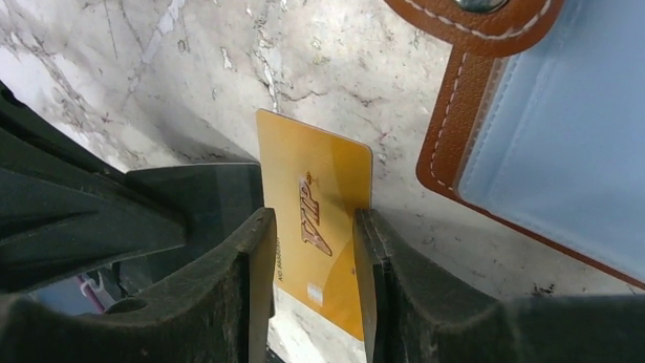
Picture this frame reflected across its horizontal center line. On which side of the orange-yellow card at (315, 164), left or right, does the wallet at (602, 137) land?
right
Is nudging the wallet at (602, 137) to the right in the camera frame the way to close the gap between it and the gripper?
no
